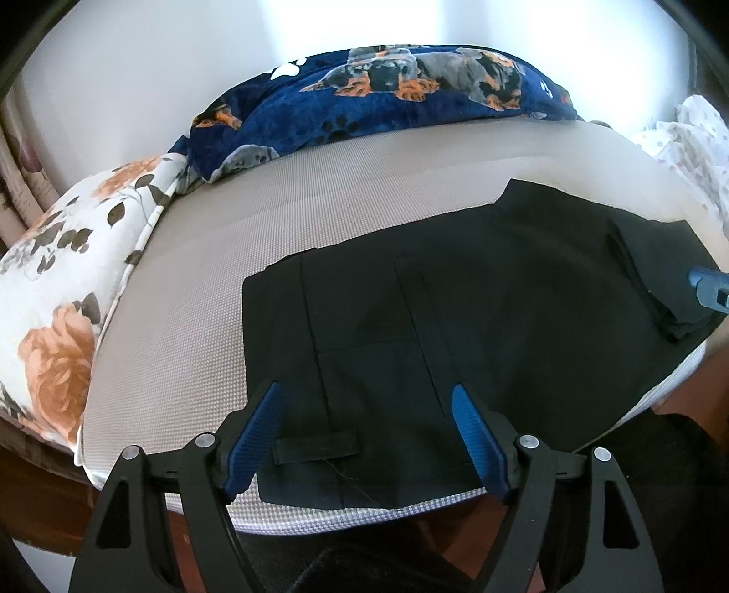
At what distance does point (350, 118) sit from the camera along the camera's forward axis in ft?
1.28

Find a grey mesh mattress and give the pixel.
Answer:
(182,342)

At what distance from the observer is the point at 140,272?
314mm

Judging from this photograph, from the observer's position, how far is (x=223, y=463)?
6.2cm

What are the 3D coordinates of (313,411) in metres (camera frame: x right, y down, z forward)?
(-0.030, 0.059, 0.148)

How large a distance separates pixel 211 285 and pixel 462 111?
496mm

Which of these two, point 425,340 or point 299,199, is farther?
point 299,199

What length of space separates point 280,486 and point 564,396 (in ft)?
0.57

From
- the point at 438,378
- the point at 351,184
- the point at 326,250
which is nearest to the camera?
the point at 438,378

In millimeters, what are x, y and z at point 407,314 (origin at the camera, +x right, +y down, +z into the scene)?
(26, 5, 175)

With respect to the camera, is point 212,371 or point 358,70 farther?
point 358,70

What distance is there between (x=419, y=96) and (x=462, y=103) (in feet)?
0.27

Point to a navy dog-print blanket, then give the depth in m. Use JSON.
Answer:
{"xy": [387, 105], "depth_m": 0.383}

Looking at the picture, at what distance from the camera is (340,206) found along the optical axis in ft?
0.99

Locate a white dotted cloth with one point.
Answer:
(697, 137)

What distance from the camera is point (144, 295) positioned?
0.28 metres

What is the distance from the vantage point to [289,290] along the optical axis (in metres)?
0.18

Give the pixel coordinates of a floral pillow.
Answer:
(69,283)

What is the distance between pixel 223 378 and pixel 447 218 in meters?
0.23

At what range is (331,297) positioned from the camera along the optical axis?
0.18m

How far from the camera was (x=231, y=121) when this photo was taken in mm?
394
